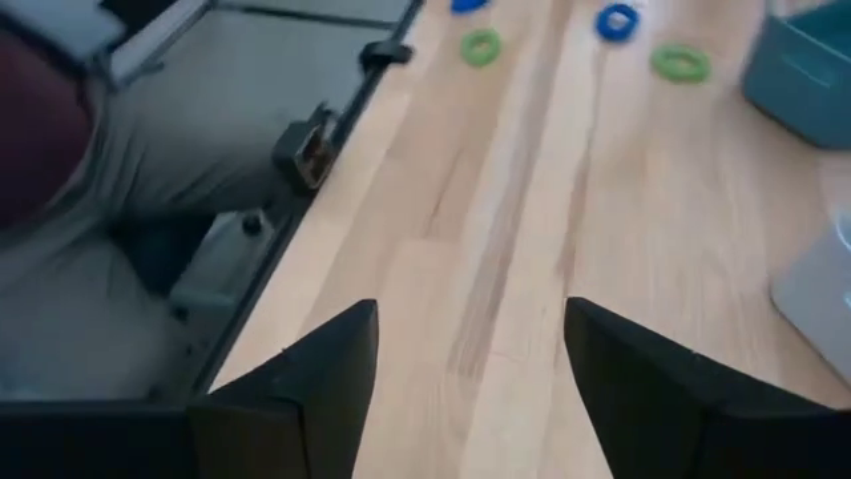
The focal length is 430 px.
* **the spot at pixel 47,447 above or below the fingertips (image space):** below
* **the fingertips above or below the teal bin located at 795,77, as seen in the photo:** below
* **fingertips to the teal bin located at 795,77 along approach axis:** 11.3 in
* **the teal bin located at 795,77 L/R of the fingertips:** right
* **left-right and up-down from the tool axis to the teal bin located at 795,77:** right by 11.9 in, then up by 2.4 in
